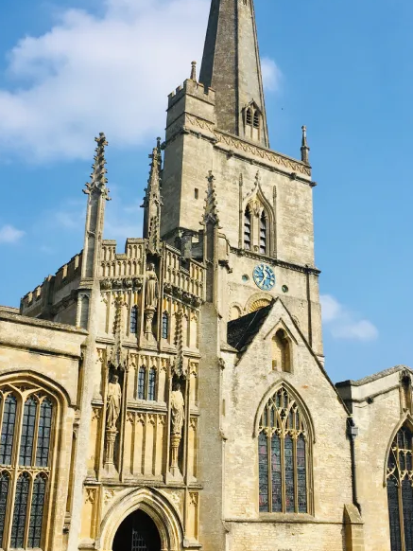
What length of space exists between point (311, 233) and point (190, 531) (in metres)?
24.3

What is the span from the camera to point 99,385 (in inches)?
890

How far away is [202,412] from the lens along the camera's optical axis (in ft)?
79.9

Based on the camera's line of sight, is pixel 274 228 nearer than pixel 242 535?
No

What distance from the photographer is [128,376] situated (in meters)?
23.2

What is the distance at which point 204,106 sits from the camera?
41.7 meters

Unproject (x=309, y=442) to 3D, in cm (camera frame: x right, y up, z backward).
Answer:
(382, -618, -2719)

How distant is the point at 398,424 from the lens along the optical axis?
1179 inches

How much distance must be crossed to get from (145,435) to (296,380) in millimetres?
6951

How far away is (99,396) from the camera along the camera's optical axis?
73.6 ft

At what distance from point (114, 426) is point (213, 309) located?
562 centimetres

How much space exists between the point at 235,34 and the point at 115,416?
110 ft

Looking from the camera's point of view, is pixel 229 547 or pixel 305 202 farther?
pixel 305 202

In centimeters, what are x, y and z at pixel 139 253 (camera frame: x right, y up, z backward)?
(-226, 75, -2474)

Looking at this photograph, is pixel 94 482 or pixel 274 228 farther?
pixel 274 228

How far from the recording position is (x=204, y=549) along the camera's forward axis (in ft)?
75.5

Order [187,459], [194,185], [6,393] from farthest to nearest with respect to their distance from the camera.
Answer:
[194,185] → [187,459] → [6,393]

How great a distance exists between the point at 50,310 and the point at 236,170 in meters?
19.1

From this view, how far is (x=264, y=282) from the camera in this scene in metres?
40.2

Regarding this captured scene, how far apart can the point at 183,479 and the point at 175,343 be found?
4409 mm

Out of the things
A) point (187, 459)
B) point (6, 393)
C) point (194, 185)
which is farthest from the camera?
point (194, 185)

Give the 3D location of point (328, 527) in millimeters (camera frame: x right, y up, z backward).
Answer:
(4390, -9060, -26414)

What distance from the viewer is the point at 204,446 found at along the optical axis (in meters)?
23.9
